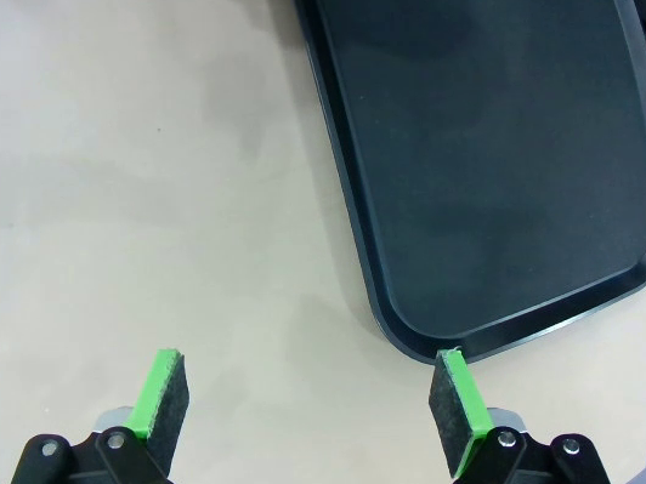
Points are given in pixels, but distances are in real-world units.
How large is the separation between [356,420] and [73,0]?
0.328m

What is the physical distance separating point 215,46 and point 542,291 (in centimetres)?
26.1

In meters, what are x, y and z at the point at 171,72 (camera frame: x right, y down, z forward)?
(-0.086, -0.098, 0.228)

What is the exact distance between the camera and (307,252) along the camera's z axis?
0.832ft

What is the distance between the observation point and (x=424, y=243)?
0.259 metres

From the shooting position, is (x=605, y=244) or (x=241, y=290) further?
(x=605, y=244)

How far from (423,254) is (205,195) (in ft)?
0.433

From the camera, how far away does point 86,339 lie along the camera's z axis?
0.799 feet

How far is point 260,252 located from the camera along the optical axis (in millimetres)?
250

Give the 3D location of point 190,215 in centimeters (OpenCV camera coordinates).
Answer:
(-7.6, -1.5, 24.2)

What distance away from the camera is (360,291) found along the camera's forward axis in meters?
0.261

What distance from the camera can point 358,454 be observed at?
279 millimetres

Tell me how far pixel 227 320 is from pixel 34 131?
168mm

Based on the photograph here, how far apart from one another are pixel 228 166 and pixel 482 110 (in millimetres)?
157

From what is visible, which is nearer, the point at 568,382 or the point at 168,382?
the point at 168,382

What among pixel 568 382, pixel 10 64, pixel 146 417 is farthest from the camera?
pixel 568 382

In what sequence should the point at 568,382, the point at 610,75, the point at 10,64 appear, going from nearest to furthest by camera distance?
1. the point at 10,64
2. the point at 610,75
3. the point at 568,382

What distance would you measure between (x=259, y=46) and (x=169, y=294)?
0.153 meters

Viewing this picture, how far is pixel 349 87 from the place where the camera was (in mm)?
239

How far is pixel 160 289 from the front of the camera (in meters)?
0.246

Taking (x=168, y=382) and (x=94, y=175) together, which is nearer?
(x=168, y=382)

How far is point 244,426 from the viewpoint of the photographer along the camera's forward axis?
26.5 centimetres

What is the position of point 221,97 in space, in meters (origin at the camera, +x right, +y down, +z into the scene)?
(-0.057, -0.082, 0.234)
